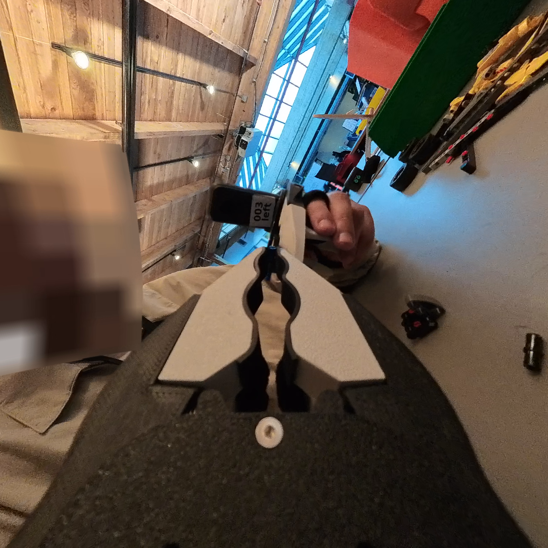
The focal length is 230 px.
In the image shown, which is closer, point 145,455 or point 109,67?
point 145,455

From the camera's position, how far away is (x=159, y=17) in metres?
2.661

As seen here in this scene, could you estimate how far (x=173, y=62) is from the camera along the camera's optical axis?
123.45 inches

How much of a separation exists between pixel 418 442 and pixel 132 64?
332.0 cm

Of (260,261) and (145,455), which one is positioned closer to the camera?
(145,455)

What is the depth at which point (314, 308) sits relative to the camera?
0.289ft

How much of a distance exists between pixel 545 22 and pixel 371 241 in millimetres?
271

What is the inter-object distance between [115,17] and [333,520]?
3.743 metres

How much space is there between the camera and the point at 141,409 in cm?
5.7

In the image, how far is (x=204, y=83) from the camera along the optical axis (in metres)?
3.856

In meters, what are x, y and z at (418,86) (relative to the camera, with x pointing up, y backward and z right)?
(0.339, -0.416, 0.262)

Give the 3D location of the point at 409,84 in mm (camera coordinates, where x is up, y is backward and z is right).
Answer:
(344, -417, 246)

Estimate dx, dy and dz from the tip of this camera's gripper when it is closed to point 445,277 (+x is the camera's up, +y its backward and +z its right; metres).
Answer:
(-0.018, -0.035, 0.140)

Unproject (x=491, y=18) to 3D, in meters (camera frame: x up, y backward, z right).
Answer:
(0.391, -0.352, 0.334)

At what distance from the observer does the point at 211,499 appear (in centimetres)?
4.1

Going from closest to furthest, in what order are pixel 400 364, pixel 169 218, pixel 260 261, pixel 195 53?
pixel 400 364 < pixel 260 261 < pixel 195 53 < pixel 169 218

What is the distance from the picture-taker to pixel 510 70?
251 millimetres

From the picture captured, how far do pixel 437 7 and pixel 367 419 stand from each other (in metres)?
0.821

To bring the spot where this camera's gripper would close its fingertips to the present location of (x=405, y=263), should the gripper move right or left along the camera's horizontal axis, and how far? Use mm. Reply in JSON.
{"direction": "right", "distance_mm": 148}

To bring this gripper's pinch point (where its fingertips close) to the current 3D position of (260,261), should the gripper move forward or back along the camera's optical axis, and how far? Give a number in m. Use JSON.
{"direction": "back", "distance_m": 0.032}

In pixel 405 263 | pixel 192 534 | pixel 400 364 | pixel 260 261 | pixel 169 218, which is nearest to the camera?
pixel 192 534

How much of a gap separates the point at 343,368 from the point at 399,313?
0.180m

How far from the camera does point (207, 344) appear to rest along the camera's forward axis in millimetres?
74

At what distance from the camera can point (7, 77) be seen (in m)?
1.140

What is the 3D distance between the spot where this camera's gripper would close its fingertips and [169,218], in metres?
5.380

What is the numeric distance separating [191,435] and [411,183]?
46.1cm

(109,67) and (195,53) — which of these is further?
(195,53)
